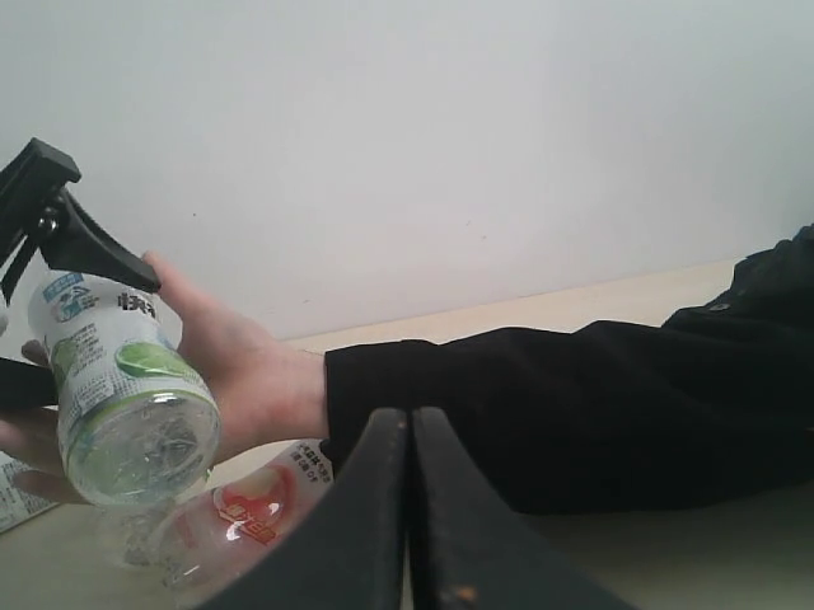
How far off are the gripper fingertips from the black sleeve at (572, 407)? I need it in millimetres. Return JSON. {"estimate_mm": 212}
